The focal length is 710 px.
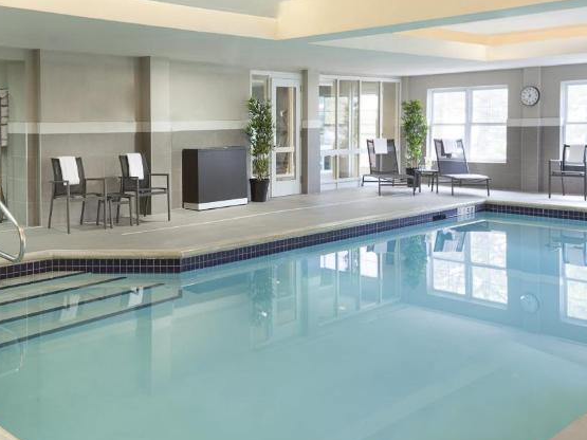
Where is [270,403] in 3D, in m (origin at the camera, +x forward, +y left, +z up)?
(4.04, 0.14, -1.04)

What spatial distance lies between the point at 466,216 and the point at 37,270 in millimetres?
7372

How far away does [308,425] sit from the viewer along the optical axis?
12.3ft

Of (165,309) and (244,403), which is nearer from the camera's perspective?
(244,403)

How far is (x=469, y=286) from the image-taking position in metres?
7.10

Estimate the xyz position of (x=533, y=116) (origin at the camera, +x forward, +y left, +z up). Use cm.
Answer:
(1393, -443, 192)

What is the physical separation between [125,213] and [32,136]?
1744mm

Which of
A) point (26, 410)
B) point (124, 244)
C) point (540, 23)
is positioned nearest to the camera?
point (26, 410)

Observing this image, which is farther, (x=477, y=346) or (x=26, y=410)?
(x=477, y=346)

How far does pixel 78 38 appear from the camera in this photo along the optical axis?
7.83 metres

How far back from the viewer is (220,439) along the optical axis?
3.55 meters

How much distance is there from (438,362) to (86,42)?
566cm

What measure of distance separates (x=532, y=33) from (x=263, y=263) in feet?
21.0

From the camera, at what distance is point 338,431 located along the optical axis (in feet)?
12.2

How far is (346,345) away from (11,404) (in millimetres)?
2357

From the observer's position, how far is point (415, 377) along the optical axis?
4515 mm

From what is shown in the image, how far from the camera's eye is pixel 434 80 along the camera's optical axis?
1523 centimetres

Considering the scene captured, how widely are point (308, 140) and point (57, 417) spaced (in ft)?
32.2

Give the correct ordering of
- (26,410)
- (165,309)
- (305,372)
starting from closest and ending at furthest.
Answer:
(26,410) → (305,372) → (165,309)

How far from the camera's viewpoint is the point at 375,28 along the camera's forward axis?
24.0 feet

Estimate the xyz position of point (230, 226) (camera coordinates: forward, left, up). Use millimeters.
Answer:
(9007, 812, -88)

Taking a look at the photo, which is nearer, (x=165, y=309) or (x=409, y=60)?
(x=165, y=309)

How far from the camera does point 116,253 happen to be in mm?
7047
